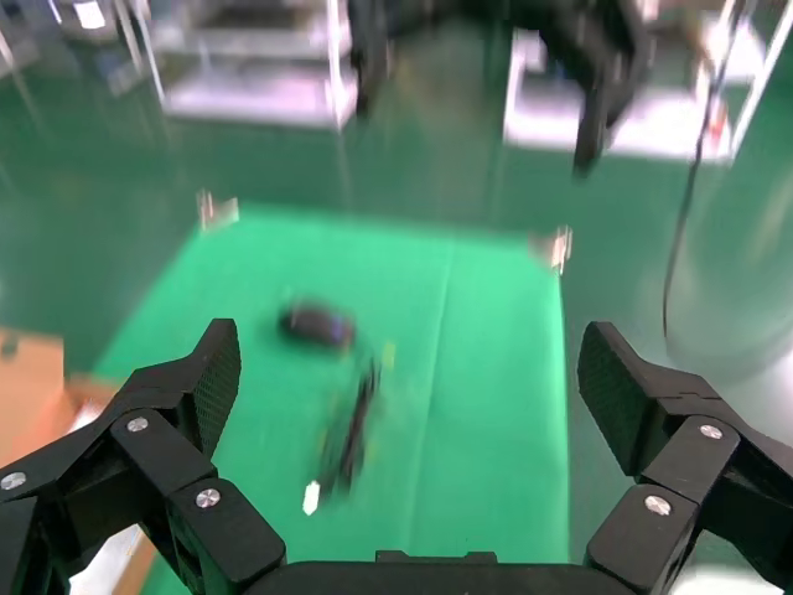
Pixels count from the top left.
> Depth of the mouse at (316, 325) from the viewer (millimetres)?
603 millimetres
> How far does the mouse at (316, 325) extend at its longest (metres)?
0.092 metres
